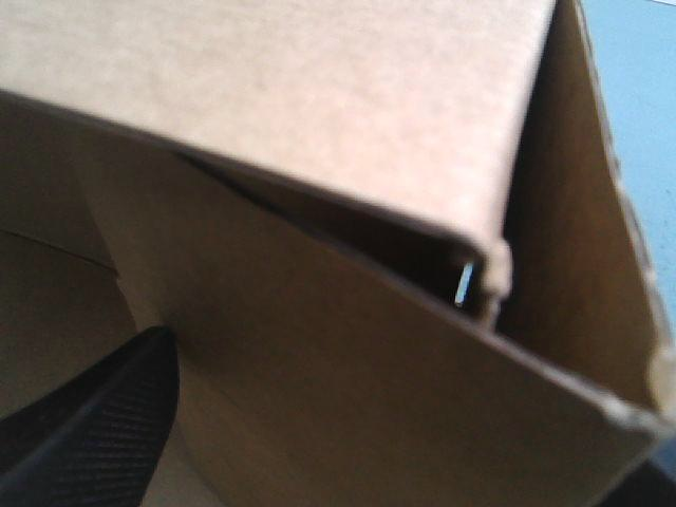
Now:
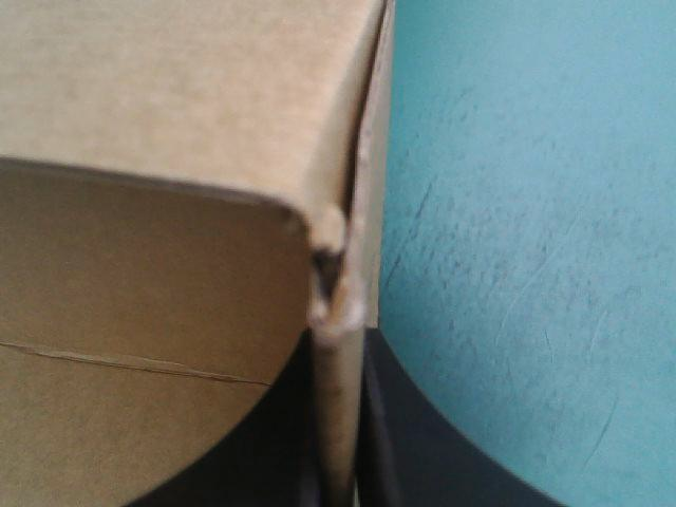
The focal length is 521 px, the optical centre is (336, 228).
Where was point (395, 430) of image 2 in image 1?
on the gripper
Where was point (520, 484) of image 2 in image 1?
on the gripper
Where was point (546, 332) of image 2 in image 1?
hidden
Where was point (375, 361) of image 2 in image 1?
on the gripper
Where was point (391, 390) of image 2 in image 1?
on the gripper
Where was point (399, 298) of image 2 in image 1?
hidden
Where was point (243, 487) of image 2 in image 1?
on the gripper
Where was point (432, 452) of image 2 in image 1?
on the gripper
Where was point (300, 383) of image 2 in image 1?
on the gripper
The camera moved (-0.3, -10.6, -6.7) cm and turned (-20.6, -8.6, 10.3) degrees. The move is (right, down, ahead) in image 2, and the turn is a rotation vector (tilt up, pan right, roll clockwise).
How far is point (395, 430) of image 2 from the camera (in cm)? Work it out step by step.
Same point in image 1: it moves with the camera, so can't triangulate
Depth ≈ 7.8 cm
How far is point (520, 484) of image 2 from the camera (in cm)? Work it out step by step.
Same point in image 1: it moves with the camera, so can't triangulate
Depth ≈ 6.5 cm
